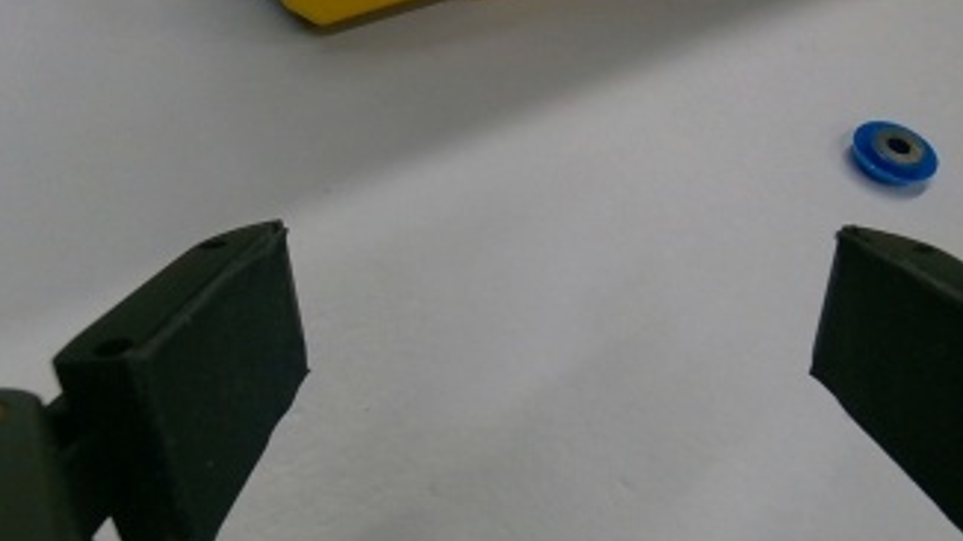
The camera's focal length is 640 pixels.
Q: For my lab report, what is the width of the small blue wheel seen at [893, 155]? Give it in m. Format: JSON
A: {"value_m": 0.03}
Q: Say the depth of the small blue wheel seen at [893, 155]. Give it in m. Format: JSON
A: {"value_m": 0.22}
